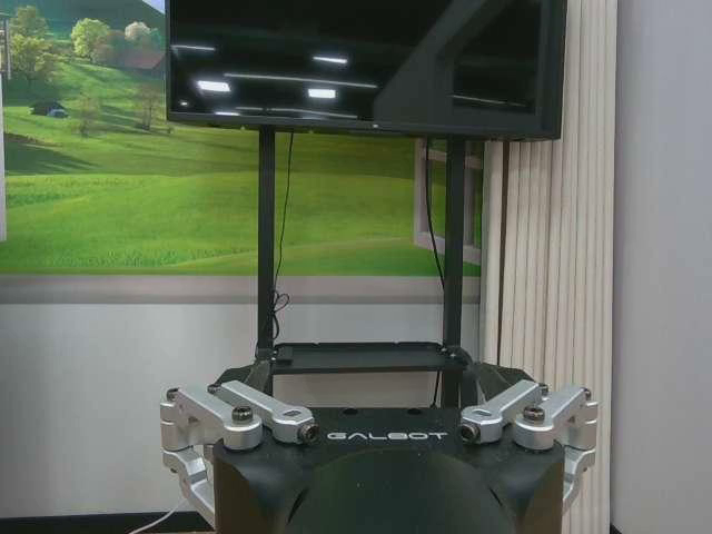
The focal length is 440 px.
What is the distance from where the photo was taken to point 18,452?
1264mm

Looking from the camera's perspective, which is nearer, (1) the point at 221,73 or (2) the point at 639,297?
(1) the point at 221,73

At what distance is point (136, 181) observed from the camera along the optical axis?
1247 mm

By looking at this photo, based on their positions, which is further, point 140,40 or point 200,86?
point 140,40

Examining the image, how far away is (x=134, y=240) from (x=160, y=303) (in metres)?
0.196

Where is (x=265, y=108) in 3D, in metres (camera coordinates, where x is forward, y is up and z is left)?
(1.021, 0.384, 0.203)

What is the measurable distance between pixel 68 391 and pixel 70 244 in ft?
1.416

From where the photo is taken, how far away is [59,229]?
4.055ft

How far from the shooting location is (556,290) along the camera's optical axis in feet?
4.018

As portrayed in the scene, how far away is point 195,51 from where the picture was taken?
98.5 centimetres

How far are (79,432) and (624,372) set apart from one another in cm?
159.9

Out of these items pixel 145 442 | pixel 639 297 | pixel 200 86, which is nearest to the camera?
pixel 200 86

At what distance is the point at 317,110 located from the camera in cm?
103.9

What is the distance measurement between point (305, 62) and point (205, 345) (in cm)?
83.0

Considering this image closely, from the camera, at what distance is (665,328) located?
1100 millimetres

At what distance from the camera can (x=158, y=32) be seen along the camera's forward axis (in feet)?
4.028

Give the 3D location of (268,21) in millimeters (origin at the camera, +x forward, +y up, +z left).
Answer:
(1004, 581, 193)

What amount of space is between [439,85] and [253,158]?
56.0 centimetres

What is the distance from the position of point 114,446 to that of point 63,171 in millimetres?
817

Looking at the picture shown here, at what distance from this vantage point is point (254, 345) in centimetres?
130.5

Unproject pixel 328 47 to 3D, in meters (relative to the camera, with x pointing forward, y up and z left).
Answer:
(1.029, 0.534, 0.054)

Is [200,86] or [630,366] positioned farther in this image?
[630,366]

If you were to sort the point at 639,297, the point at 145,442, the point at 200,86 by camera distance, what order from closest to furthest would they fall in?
the point at 200,86 → the point at 639,297 → the point at 145,442
